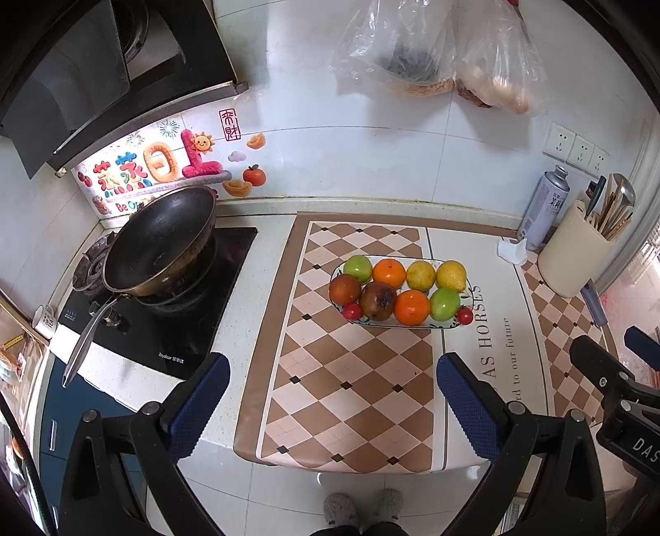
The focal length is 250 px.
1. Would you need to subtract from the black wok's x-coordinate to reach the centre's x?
no
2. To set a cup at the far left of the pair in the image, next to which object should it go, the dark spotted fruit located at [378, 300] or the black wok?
the black wok
